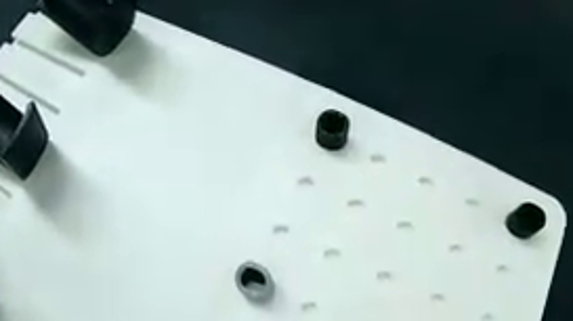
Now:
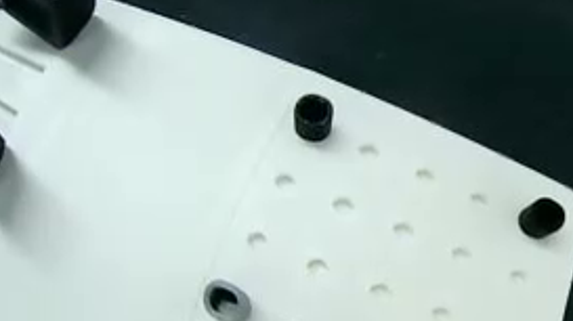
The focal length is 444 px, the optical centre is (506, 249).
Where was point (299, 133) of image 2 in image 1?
[319, 142]
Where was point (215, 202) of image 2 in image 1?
[245, 197]
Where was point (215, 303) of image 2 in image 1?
[244, 281]
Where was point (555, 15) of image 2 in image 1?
[543, 43]
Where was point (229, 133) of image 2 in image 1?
[258, 139]
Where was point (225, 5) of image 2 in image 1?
[252, 27]
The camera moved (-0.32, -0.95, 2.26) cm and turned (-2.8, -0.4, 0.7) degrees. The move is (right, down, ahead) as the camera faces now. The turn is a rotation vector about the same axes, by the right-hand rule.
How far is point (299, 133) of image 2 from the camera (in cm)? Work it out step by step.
In image 1: (319, 142)
Lens distortion: too large to triangulate
Depth by eye: about 12.3 cm
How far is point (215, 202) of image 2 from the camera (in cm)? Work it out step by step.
In image 1: (245, 197)
Lens distortion: too large to triangulate
Depth by eye: about 11.0 cm
